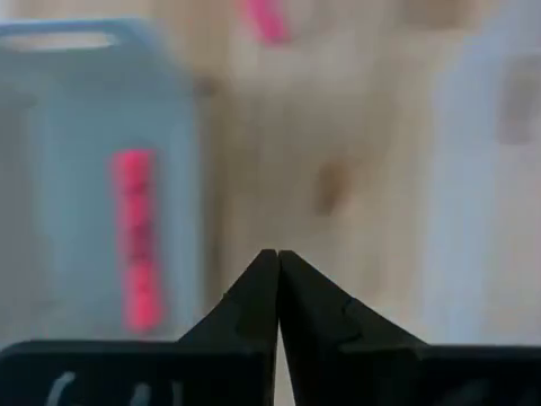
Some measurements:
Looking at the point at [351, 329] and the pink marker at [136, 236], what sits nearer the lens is the point at [351, 329].
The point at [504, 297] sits 0.237 m from the camera.
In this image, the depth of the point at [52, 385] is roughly 0.034 m.
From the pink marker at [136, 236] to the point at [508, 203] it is 0.237 m.
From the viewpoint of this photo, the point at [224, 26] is 0.233 m away.
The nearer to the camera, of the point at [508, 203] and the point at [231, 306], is the point at [231, 306].
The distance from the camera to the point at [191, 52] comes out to 0.237 m.
